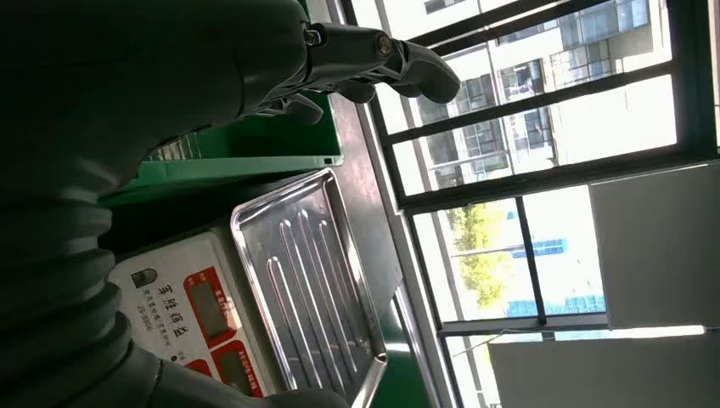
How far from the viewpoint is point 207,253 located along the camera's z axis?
30.0 cm

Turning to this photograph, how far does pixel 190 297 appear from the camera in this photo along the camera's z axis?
290 mm

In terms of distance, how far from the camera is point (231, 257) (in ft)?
1.021

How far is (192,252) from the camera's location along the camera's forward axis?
0.294m
